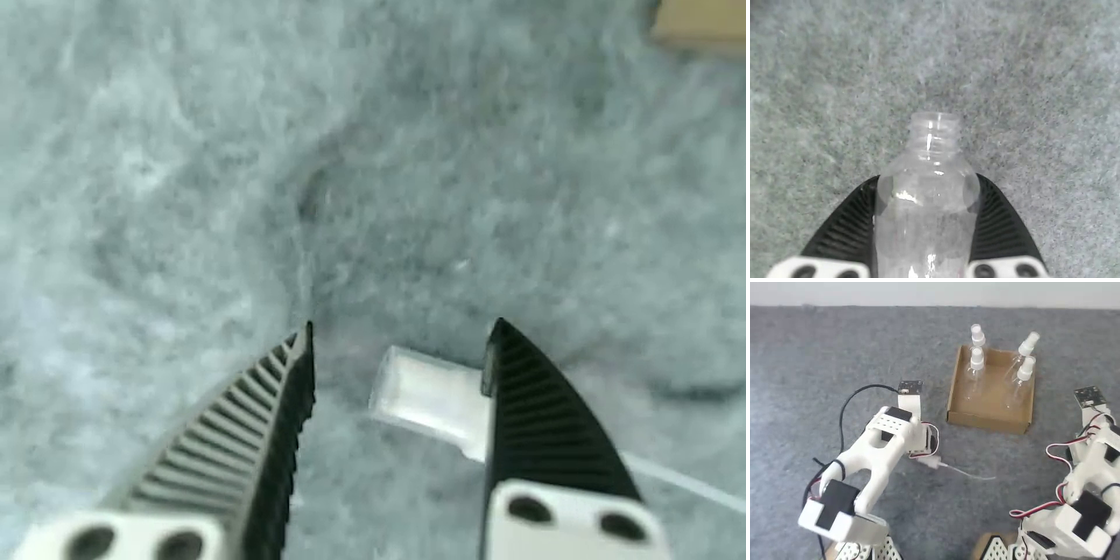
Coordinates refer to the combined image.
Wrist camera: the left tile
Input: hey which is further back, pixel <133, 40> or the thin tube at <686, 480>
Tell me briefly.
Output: That would be the thin tube at <686, 480>.
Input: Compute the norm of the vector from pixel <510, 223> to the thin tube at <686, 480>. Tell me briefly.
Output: Somewhere around 9 centimetres.
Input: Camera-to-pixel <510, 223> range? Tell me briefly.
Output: Somewhere near 12 centimetres.
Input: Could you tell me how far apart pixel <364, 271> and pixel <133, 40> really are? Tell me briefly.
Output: They're about 7 centimetres apart.
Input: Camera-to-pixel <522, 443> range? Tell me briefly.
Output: Roughly 9 centimetres from the viewpoint.
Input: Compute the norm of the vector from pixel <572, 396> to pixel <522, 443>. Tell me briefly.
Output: Roughly 2 centimetres.
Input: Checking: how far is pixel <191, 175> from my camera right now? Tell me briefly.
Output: 12 centimetres, roughly.
